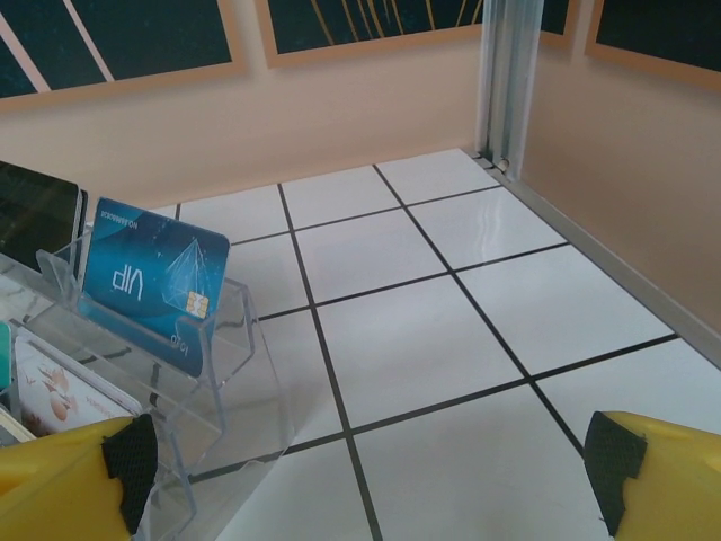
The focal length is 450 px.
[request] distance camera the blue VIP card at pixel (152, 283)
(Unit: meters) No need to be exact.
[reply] 0.18 meters
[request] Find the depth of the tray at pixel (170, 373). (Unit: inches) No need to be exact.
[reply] 7 inches
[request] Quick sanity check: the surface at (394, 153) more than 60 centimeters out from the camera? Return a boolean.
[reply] False
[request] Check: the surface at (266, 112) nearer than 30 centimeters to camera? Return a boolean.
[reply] False
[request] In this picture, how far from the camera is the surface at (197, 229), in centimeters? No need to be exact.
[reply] 17 centimeters
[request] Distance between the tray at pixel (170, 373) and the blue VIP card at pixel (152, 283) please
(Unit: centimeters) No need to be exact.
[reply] 4 centimeters
